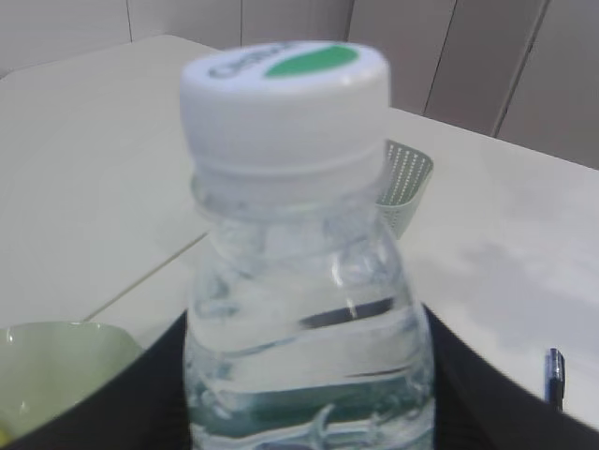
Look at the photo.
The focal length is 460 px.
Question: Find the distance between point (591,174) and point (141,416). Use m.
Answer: 0.855 m

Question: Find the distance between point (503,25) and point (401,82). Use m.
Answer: 0.466 m

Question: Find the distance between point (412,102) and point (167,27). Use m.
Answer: 1.249 m

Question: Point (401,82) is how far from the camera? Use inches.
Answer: 80.1 in

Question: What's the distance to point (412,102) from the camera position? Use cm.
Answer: 208.4 cm

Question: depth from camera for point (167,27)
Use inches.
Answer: 45.6 in

